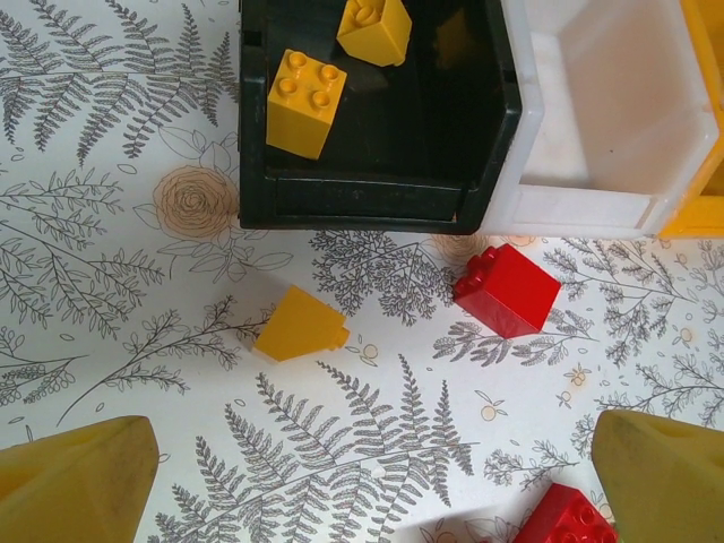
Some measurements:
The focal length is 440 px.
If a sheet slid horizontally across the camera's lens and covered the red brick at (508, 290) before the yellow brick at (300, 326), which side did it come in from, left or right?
right

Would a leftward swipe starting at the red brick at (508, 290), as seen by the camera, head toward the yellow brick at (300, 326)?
yes

